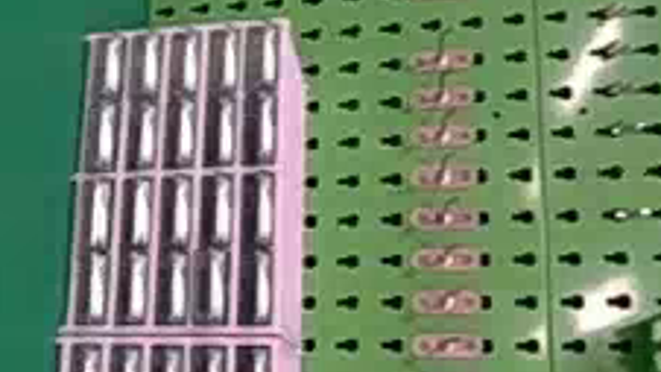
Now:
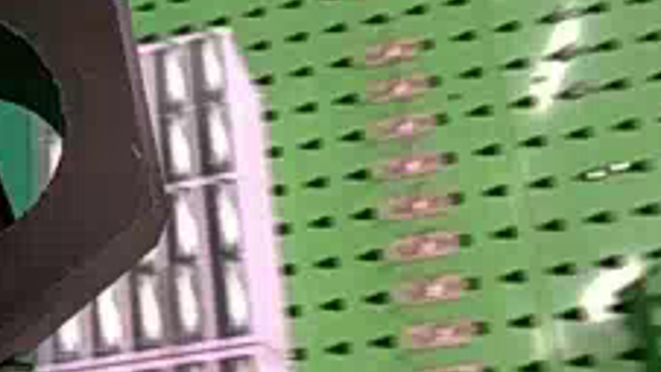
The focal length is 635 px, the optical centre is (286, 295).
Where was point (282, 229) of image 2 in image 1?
[310, 221]
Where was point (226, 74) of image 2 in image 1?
[279, 63]
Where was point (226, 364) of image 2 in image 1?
[244, 351]
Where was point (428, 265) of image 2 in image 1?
[447, 278]
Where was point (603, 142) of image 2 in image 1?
[634, 184]
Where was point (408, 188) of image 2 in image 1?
[438, 200]
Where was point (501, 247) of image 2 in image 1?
[518, 271]
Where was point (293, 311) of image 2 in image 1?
[310, 303]
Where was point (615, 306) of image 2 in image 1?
[616, 343]
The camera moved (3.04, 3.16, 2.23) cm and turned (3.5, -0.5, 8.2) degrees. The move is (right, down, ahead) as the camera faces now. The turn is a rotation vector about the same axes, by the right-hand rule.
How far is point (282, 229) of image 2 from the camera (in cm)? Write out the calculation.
Match in image 1: (310, 221)
Lens distortion: small
Without the rotation = (310, 221) rotated by (-3.5, 0.5, -8.2) degrees = (307, 257)
Parallax in y = 257 − 229 = 28 px
Pixels from centre = 257 − 295 = -38 px
Depth = (focal length × move down − pixels from centre × move ahead) ÷ parallax = (635 × 3.16 − (-38) × 2.23) ÷ 28 = (2006.6 − (-84.74)) ÷ 28 = 2091.34 ÷ 28 = 74.7 cm
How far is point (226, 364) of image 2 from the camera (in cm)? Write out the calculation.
Match in image 1: (244, 351)
Lens distortion: small
Without the rotation = (244, 351) rotated by (-3.5, 0.5, -8.2) degrees = (261, 395)
Parallax in x = 261 − 226 = 35 px
Pixels from centre = 261 − 286 = -25 px
Depth = (focal length × move right − pixels from centre × move ahead) ÷ parallax = (635 × 3.04 − (-25) × 2.23) ÷ 35 = (1930.4 − (-55.75)) ÷ 35 = 1986.15 ÷ 35 = 56.7 cm
